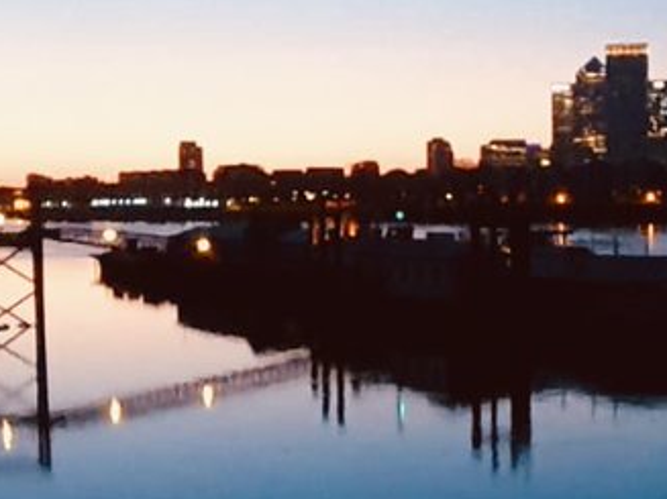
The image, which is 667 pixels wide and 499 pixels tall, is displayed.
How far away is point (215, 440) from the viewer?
126 ft

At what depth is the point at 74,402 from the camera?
47.1 meters

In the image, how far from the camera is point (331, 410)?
4276 centimetres

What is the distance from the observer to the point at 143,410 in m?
44.3

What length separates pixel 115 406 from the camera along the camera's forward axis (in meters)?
45.6

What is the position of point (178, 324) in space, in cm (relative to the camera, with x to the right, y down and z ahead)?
(-806, 404, 7898)

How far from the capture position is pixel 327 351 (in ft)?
193

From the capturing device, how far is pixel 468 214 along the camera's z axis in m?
58.9

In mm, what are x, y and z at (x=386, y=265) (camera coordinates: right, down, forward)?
(2674, 858, 73709)

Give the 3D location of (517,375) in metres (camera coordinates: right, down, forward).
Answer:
(5.59, 3.85, 44.88)

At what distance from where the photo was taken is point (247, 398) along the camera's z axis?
46322 millimetres

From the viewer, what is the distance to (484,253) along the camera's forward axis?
64.2 meters
